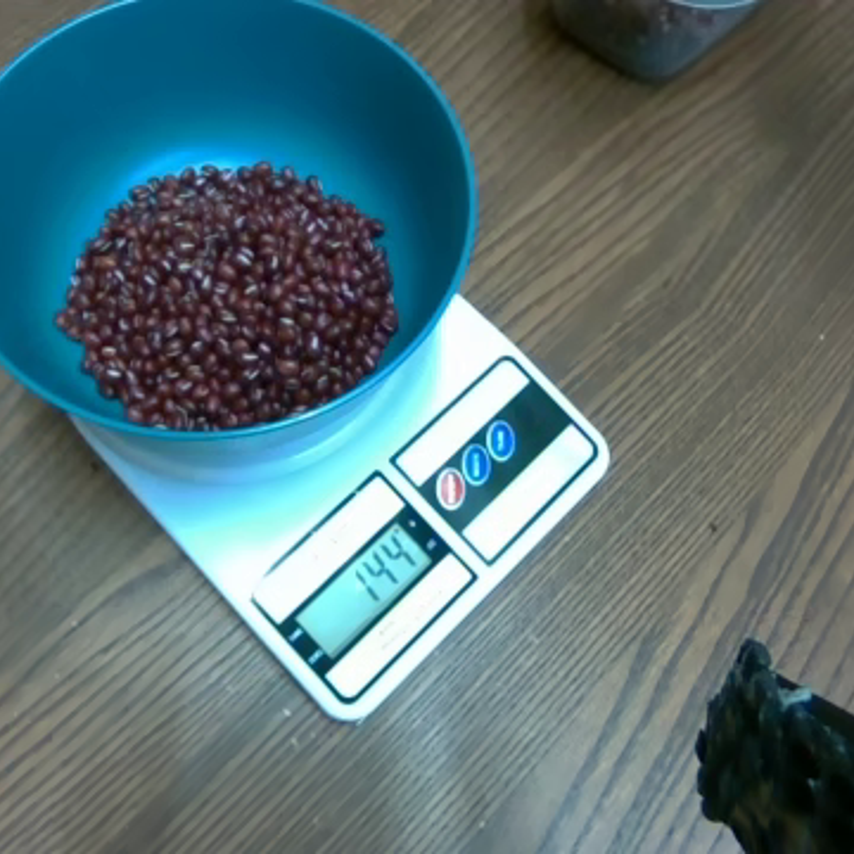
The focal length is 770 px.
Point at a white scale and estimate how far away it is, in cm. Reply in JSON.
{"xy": [352, 530], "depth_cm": 29.2}
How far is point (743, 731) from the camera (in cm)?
9.3
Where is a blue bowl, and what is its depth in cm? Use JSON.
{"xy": [174, 84], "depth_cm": 29.3}
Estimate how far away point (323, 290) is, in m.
0.28
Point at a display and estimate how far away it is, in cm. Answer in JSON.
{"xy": [373, 580], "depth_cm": 28.8}
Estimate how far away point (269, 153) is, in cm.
31.7
